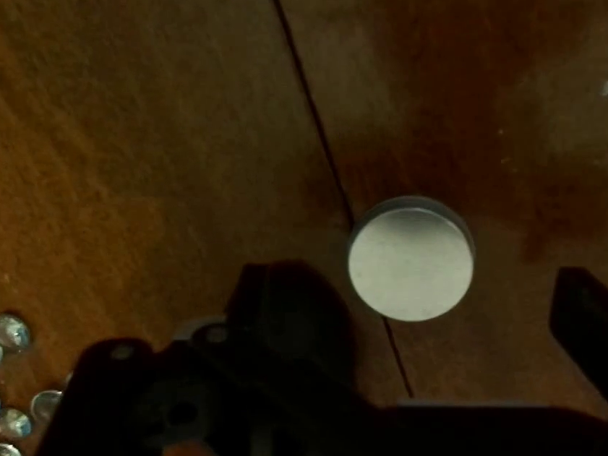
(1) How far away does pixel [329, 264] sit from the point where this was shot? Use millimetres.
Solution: 198 millimetres, roughly.
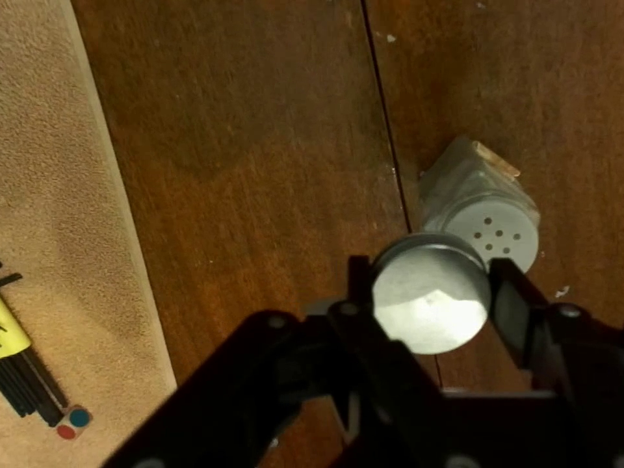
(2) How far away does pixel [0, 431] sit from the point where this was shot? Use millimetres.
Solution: 446 millimetres, roughly.
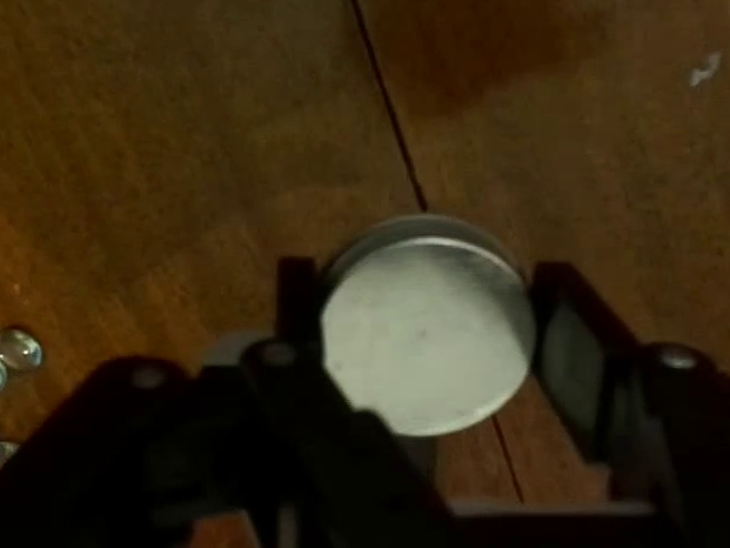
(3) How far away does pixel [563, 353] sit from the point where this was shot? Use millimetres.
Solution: 157 millimetres, roughly.
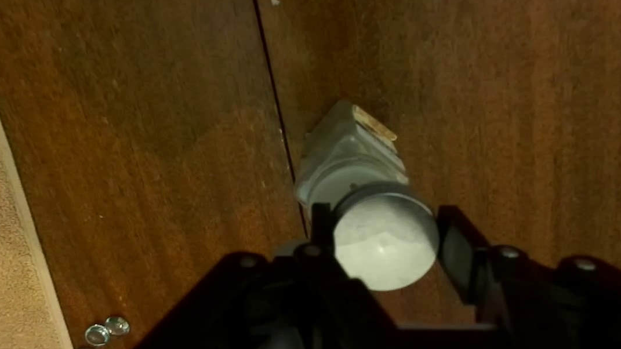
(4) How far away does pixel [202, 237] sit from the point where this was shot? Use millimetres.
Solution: 305 millimetres, roughly.
